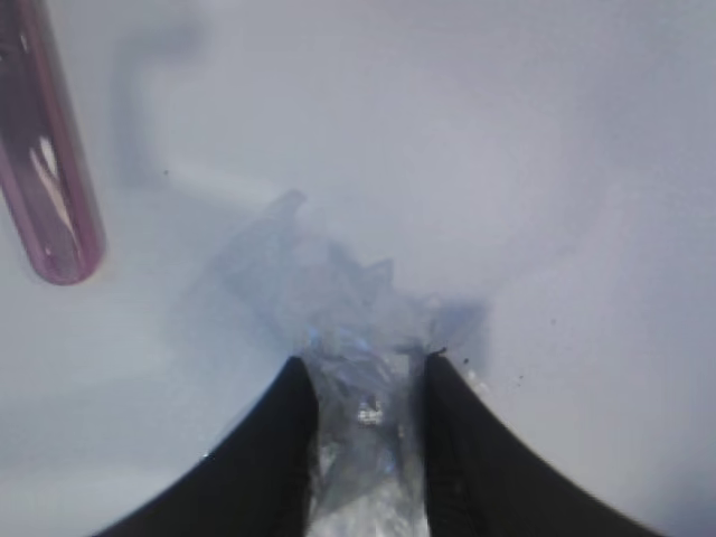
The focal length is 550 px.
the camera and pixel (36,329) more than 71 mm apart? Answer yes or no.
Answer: Yes.
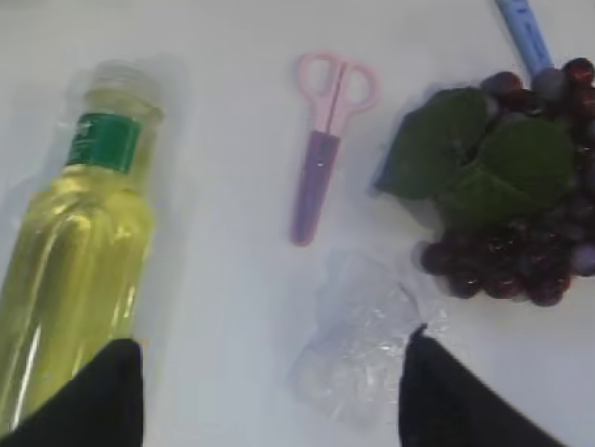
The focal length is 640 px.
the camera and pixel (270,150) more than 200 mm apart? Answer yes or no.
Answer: Yes.
